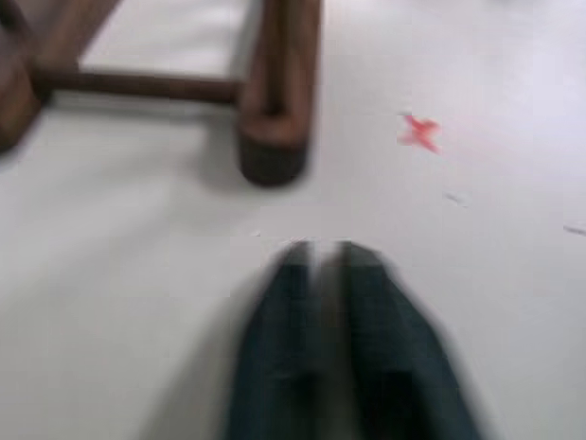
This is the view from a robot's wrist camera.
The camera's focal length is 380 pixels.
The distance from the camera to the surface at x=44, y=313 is 8.2cm.
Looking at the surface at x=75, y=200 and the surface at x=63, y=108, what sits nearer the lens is the surface at x=75, y=200.
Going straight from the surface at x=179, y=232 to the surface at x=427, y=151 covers 8.0cm.
